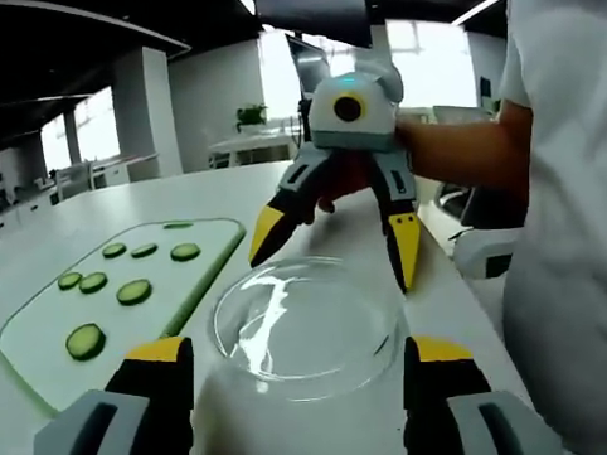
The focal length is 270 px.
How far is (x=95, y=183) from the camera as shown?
7.356 feet

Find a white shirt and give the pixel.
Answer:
(592,218)

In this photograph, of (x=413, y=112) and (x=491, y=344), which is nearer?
(x=491, y=344)

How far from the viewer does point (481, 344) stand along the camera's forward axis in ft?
0.369

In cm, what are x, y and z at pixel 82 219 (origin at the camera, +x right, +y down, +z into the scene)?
(-47.8, -0.7, 43.2)

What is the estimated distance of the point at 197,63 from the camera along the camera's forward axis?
407.8 cm

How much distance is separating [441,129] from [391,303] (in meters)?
0.233

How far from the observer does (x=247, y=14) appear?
10.727ft

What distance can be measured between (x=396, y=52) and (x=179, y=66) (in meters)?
4.087

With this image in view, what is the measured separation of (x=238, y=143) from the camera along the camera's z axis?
206.8cm

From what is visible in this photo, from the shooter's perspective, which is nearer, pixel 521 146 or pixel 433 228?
pixel 521 146

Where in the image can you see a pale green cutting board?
(38, 332)

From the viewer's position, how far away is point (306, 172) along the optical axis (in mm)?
227

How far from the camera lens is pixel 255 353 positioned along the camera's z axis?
0.135m

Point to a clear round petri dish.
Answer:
(309, 325)

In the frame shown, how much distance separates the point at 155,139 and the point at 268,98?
2.053 m

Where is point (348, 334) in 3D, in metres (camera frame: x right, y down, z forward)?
(0.026, 0.061, 0.143)

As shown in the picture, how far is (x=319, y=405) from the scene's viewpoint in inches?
4.01

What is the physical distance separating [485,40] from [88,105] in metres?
8.038

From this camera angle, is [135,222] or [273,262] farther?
[135,222]
